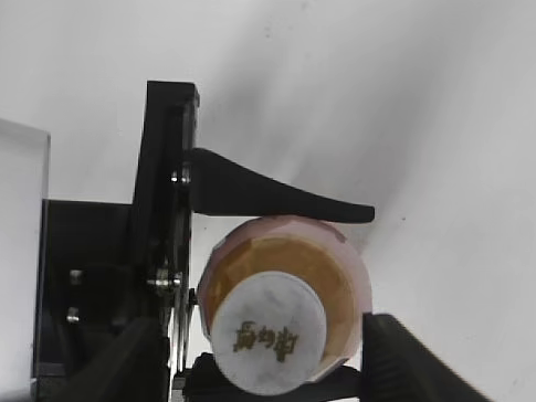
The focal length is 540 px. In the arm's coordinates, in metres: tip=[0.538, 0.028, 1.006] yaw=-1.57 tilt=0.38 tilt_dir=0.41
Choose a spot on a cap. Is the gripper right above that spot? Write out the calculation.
Cap: pixel (270, 338)
Where the gripper would land: (267, 343)
Offset right in the picture ≈ 0.001 m
Offset up in the picture ≈ 0.001 m
Picture right, in the arm's axes = (cos(yaw), sin(yaw)) = (cos(-1.57), sin(-1.57)) = (0.001, -1.000)
Picture up, in the arm's axes = (-sin(yaw), cos(yaw)) = (1.000, 0.001)
Move = offset right * picture right + offset up * picture up = 0.001 * (0.001, -1.000) + 0.001 * (1.000, 0.001) = (0.001, -0.001) m
Target = tip + move = (0.538, 0.028) + (0.001, -0.001) = (0.539, 0.027) m
Distance to move = sqrt(0.001^2 + (-0.001)^2) = 0.001 m
Lined up (within 0.02 m)? 0.001 < 0.02, so yes
